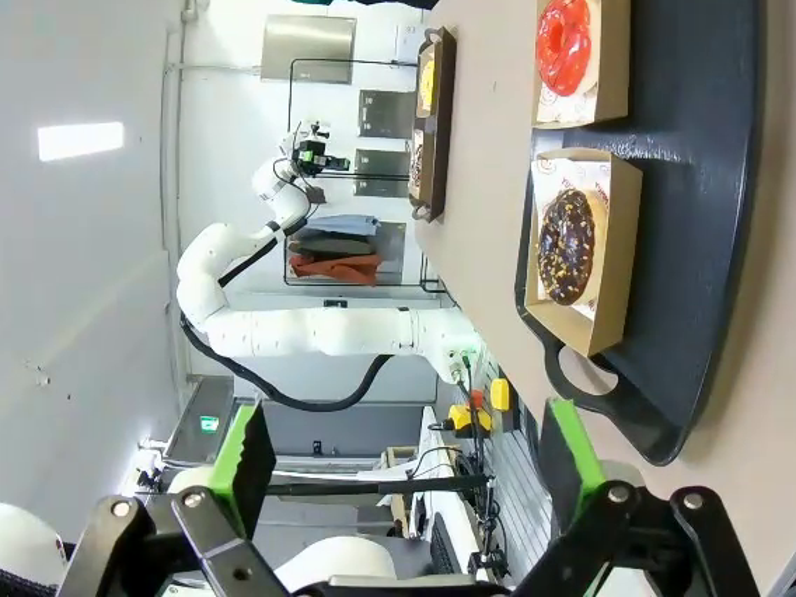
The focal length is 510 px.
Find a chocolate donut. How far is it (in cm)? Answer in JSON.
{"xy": [568, 247], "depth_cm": 36.7}
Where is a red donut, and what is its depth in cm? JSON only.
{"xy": [565, 41], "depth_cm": 36.5}
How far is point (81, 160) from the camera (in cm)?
254.9
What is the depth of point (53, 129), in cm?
218.4
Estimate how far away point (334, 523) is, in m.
3.301
